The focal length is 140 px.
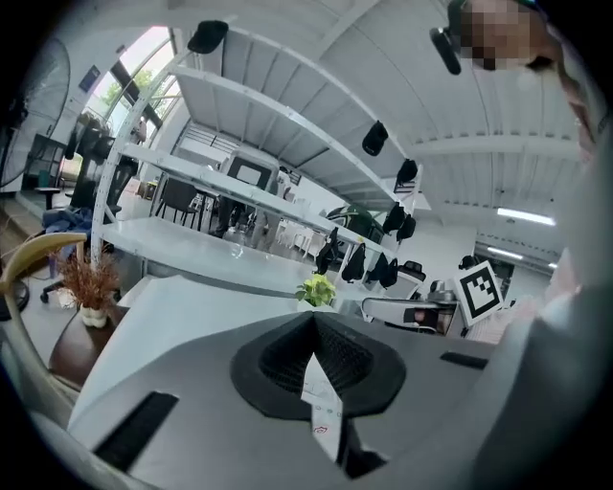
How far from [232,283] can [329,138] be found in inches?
34.07

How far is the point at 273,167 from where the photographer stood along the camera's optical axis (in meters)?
0.742

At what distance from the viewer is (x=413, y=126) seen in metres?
1.456

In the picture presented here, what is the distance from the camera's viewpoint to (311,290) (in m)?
0.437

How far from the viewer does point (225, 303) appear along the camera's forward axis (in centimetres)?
37.1

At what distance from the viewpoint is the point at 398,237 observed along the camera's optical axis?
1108 mm

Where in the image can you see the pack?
(324, 407)

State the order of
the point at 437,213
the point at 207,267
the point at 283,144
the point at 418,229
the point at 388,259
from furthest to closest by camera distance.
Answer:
1. the point at 418,229
2. the point at 437,213
3. the point at 388,259
4. the point at 283,144
5. the point at 207,267

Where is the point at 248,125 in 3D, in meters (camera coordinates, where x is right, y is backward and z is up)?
(-0.377, -0.721, 0.737)

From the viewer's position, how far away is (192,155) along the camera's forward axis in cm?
391.8

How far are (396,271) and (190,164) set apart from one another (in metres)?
1.523

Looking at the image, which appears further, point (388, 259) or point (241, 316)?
point (388, 259)

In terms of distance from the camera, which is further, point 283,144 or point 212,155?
point 212,155

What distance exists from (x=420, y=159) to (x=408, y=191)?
2124 mm

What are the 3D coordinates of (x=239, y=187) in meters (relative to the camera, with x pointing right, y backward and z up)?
(-0.277, -0.531, 0.227)

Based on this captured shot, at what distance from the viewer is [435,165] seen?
1.909 metres

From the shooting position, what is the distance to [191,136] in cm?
368.9

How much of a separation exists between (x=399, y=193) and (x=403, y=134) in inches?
109.23
